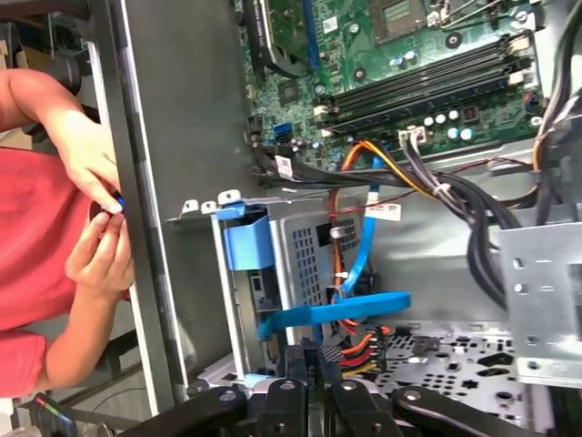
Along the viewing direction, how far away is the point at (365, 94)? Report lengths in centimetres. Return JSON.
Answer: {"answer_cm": 30.4}
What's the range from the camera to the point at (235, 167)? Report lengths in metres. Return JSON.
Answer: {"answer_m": 0.339}
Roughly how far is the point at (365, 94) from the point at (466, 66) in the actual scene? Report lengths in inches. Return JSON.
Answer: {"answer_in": 3.1}
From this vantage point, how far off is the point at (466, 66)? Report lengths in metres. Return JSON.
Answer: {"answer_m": 0.261}
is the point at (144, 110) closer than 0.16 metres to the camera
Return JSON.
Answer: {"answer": false}
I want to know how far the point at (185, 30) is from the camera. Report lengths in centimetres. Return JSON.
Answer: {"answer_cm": 29.8}
